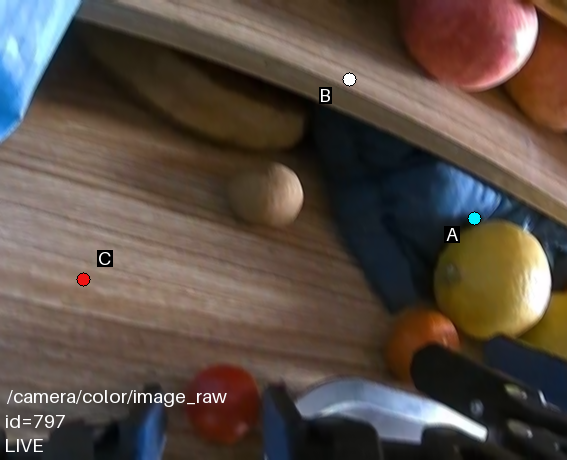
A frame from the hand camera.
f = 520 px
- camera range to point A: 23.0cm
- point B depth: 18.3cm
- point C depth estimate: 16.8cm
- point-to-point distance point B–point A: 9.3cm
